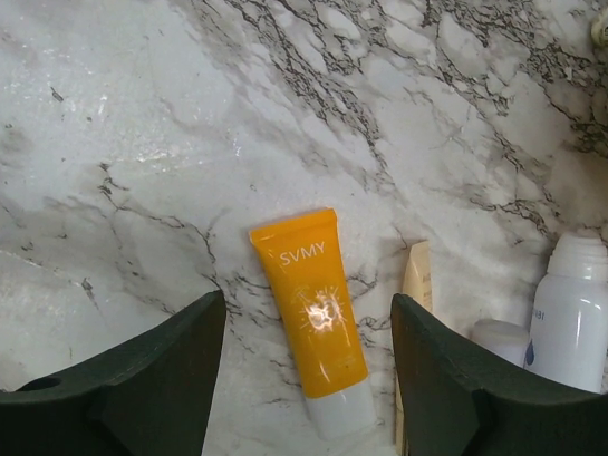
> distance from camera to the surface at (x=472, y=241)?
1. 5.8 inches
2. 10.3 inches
2
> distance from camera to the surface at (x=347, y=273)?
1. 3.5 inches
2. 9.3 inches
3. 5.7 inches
2
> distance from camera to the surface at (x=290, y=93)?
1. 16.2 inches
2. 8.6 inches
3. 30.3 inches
2
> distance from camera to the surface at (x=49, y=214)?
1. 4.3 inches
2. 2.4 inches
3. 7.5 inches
3
